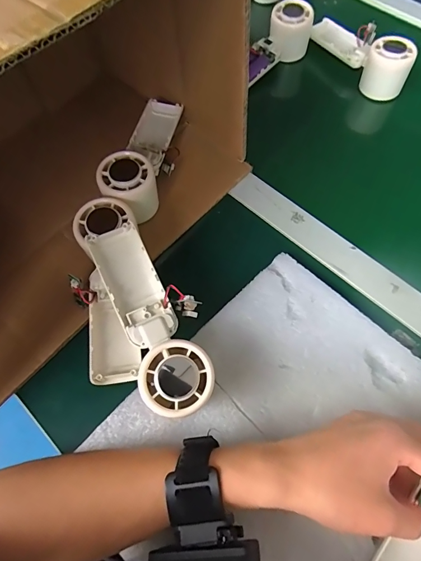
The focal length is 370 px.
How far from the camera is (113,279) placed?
31.6cm

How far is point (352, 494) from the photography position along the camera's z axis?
0.227m

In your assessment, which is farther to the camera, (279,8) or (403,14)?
(403,14)

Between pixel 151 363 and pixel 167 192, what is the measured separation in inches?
8.42

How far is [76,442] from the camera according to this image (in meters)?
0.309

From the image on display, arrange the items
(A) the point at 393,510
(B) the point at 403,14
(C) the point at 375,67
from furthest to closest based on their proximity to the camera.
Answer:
(B) the point at 403,14
(C) the point at 375,67
(A) the point at 393,510

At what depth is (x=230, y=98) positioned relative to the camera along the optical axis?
354 millimetres

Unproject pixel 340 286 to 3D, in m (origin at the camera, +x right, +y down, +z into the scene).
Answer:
(0.130, 0.006, 0.366)

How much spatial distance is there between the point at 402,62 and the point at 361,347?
367 millimetres

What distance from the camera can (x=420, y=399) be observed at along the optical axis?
31.7 centimetres

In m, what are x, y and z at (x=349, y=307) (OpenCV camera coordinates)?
(0.132, 0.026, 0.351)

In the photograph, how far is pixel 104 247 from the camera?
317 mm

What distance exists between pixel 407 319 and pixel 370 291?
0.139 feet

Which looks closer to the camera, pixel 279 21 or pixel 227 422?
pixel 227 422

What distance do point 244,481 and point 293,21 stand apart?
0.546 meters

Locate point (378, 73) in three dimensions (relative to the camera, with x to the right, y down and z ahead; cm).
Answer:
(21.6, -26.6, 47.2)

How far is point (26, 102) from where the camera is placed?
43.0cm

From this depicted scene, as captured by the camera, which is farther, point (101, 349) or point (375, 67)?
point (375, 67)

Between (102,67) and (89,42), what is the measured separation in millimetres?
36

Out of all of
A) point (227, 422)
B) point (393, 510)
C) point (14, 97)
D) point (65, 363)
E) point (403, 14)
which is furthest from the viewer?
point (403, 14)

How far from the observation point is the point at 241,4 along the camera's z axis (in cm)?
27.6

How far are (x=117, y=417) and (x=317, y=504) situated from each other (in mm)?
171

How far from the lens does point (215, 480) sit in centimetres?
23.2
